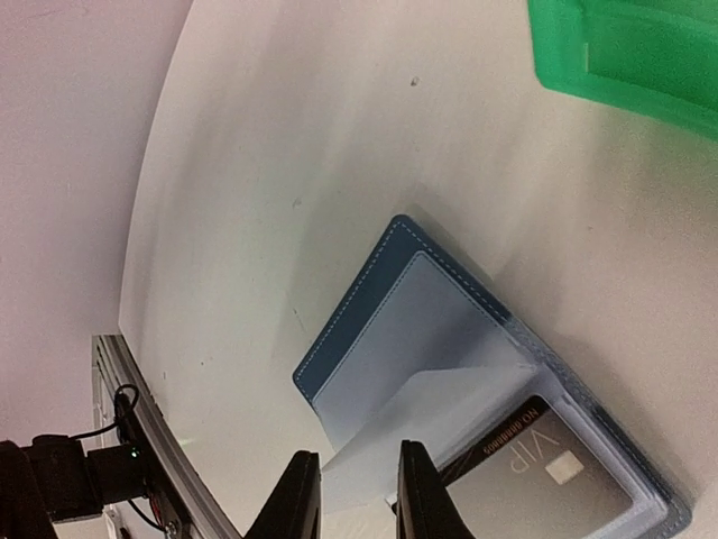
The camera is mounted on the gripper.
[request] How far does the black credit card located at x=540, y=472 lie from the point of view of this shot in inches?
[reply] around 4.2 in
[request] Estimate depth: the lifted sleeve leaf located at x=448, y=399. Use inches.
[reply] around 5.2 in
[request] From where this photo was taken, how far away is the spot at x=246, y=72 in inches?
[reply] around 9.6 in
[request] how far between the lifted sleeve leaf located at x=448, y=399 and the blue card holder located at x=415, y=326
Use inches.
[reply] around 1.2 in
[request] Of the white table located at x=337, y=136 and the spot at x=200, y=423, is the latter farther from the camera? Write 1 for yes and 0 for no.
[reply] 1
